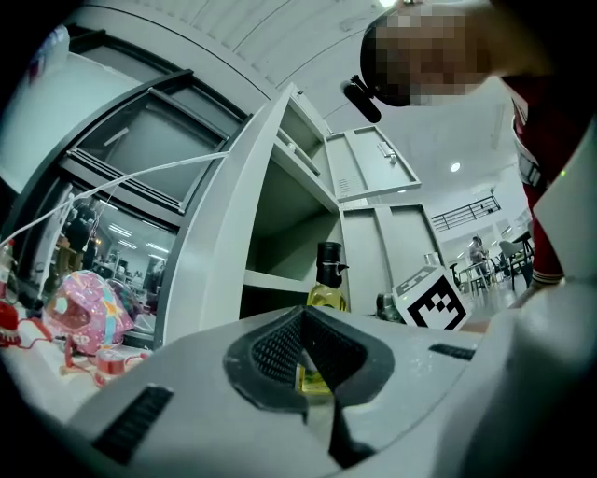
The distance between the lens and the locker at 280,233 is 21.8 inches.
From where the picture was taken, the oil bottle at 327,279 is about 6.9 inches away.
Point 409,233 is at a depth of 12.4 inches.
